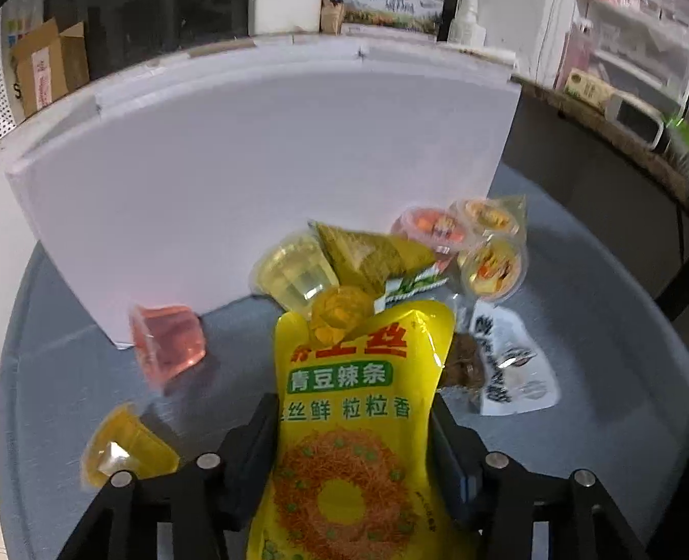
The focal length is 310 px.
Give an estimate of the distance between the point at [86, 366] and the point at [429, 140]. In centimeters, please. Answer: ~23.8 centimeters
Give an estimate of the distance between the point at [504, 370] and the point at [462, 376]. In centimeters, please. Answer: ~2.7 centimeters
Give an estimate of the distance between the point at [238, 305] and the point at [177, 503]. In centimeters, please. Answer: ~12.5 centimeters
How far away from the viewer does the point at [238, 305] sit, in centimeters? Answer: ~17.1 centimeters
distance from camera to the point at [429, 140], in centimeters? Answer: ~16.1 centimeters
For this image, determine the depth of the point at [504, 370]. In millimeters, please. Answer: ~142 millimeters
